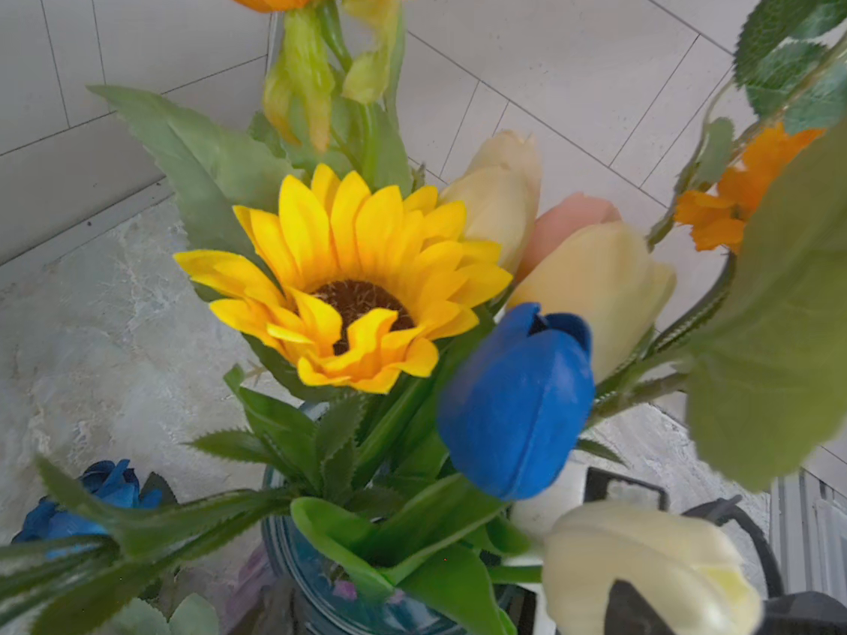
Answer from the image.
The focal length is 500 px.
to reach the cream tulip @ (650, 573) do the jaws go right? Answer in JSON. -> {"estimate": true}
